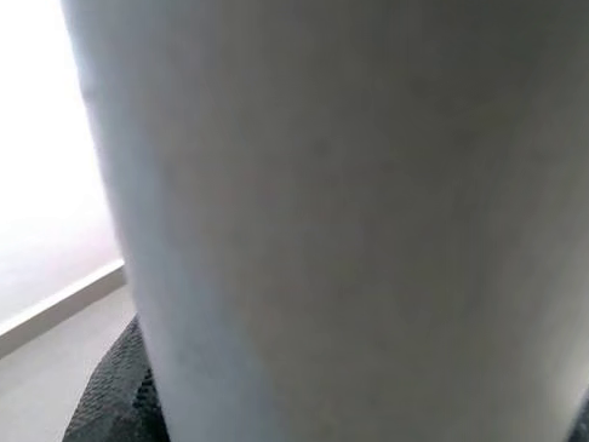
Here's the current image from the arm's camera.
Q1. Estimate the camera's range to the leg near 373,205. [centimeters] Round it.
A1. I'd say 4 cm.

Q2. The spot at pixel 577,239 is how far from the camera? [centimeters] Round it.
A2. Estimated at 4 cm.

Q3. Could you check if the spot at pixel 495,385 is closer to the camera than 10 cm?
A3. Yes

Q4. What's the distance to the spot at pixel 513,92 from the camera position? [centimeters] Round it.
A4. 4 cm.

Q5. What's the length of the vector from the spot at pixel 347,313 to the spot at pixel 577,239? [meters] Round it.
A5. Close to 0.02 m.

